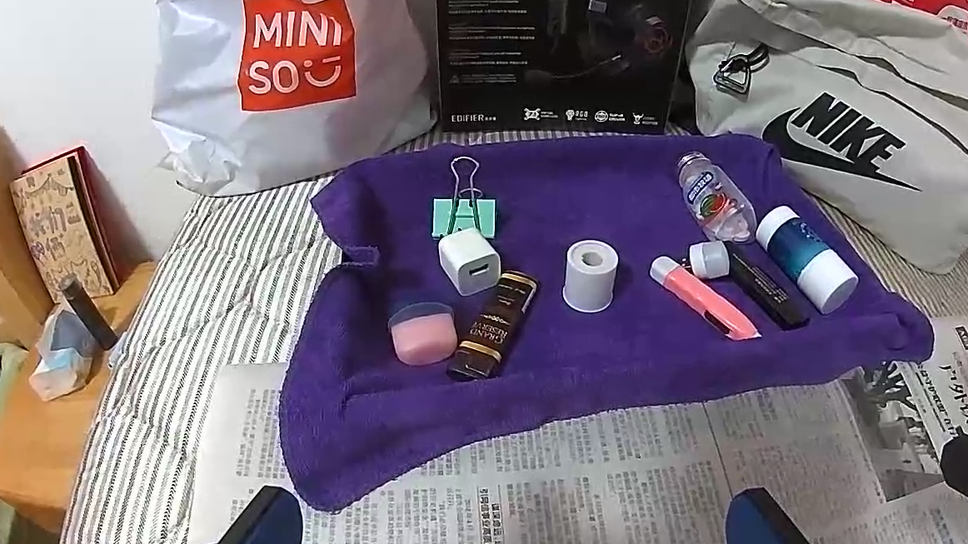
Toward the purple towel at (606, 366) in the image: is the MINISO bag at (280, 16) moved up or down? Down
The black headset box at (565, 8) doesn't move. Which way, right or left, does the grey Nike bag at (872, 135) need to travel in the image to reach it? Left
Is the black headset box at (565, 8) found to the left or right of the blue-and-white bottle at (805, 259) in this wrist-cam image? Left
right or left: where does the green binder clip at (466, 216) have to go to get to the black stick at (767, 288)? Right
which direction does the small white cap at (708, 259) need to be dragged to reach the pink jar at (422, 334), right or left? Left
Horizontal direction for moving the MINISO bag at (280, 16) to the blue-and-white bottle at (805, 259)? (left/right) Right
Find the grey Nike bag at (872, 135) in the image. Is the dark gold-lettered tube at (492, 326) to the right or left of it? Left
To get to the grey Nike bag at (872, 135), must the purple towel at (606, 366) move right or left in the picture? Right
